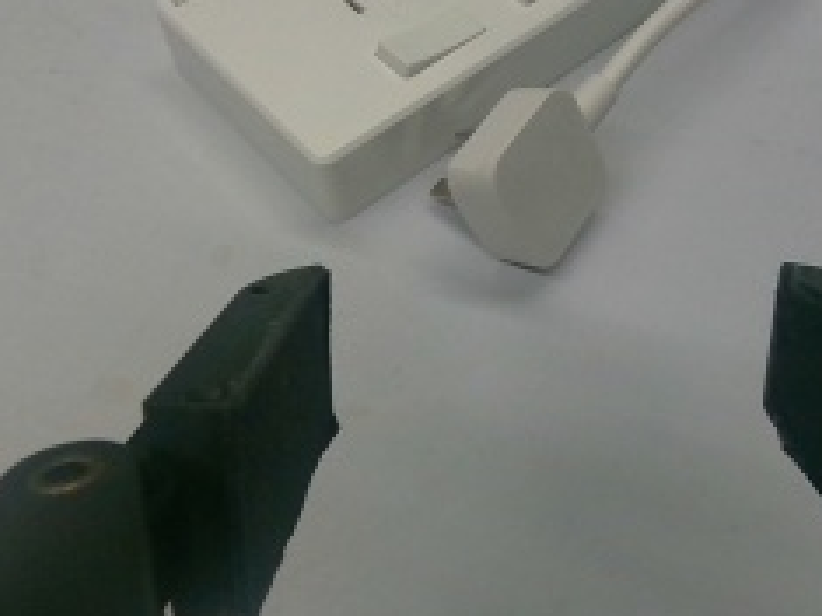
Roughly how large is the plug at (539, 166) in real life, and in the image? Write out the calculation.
Real size ≈ 4.0 cm
Edge pixels: (480, 240), (582, 115)
Apparent size = √((582 - 480)² + (240 - 115)²) = 161 px
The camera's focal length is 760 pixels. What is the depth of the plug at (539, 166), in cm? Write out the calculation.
Distance = focal length × real size / apparent size = 760 × 4.0 / 161 = 18.9 cm
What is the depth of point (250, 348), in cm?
8.0
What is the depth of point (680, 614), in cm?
15.4
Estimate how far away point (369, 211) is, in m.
0.21
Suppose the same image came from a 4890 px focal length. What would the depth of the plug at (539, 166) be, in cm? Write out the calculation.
Distance = focal length × real size / apparent size = 4890 × 4.0 / 161 = 121.5 cm
